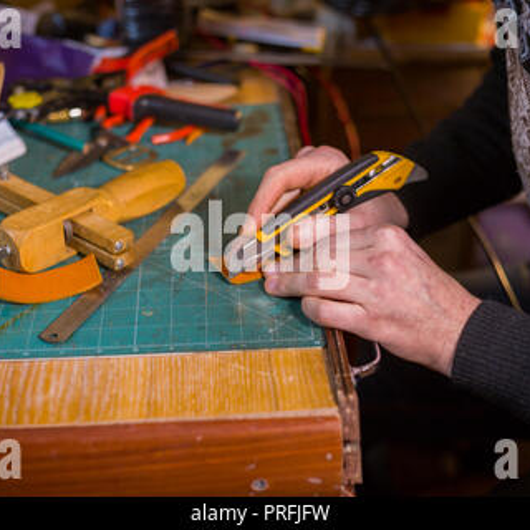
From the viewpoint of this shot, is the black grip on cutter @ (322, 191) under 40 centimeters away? No
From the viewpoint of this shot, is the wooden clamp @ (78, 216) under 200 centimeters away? Yes
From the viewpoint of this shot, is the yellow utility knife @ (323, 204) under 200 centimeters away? Yes
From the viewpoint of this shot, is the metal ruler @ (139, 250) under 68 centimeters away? No
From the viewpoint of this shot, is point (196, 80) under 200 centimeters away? Yes
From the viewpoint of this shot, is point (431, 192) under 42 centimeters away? No
